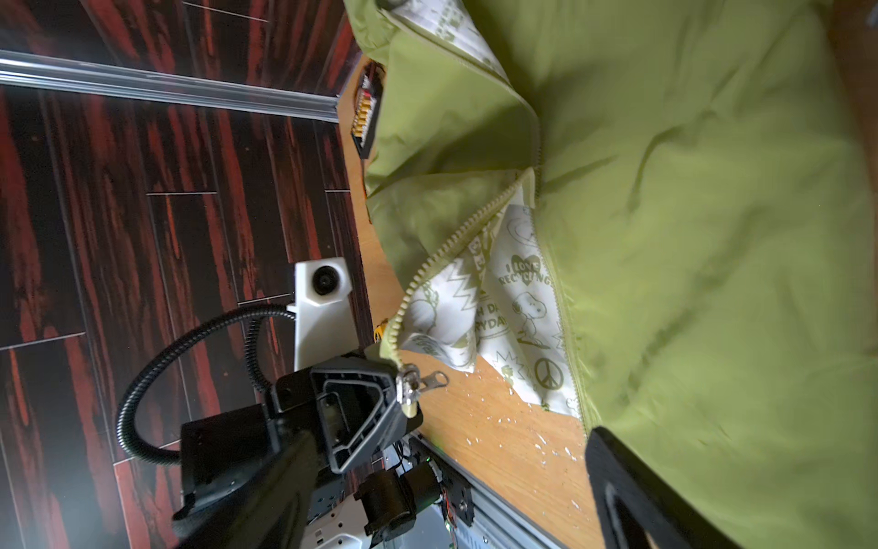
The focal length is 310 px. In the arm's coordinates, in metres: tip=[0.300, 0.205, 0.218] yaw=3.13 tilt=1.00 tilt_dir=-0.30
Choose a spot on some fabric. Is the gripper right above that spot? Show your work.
Fabric: at (656, 128)
Spot straight below the gripper: (694, 312)
Offset right in the image ≈ -0.037 m
Offset up in the image ≈ 0.113 m
Image right, in the arm's axes = (cos(yaw), sin(yaw)) = (cos(3.13), sin(3.13)) = (-1.000, 0.012)
Image up, in the arm's axes = (-sin(yaw), cos(yaw)) = (-0.012, -1.000)
Move = offset right × image right + offset up × image up = -0.037 × (-1.000, 0.012) + 0.113 × (-0.012, -1.000) = (0.036, -0.113) m
New position = tip + move = (0.300, 0.205) + (0.036, -0.113) = (0.336, 0.092) m
Distance to move = √(0.036² + (-0.113)²) = 0.119 m
Lined up (within 0.02 m)? 0.119 ≥ 0.02, so no
